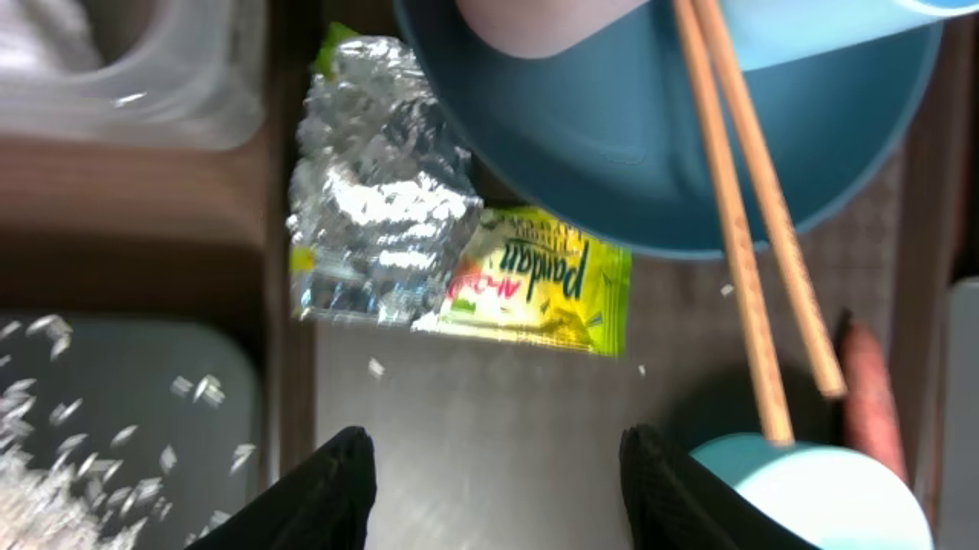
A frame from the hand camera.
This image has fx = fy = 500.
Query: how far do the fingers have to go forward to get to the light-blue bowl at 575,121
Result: 135 millimeters
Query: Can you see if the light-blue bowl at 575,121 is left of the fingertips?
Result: Nope
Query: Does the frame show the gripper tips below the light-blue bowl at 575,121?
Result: Yep
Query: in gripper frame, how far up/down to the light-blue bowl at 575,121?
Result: 40 millimeters up
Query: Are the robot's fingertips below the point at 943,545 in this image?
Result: Nope
